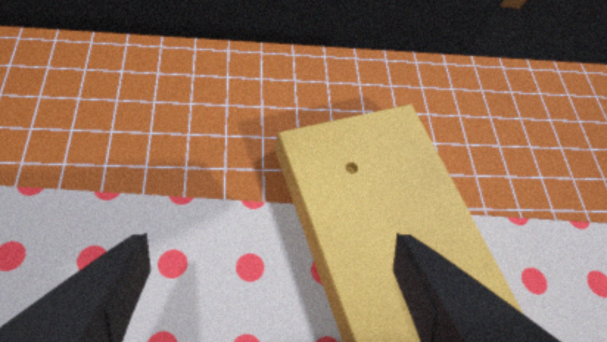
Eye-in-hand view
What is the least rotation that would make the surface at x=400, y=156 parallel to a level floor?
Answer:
0°
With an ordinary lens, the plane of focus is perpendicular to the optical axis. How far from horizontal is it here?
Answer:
28°
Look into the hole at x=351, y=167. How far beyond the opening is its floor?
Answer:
0.3 cm
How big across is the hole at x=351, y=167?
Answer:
0.5 cm
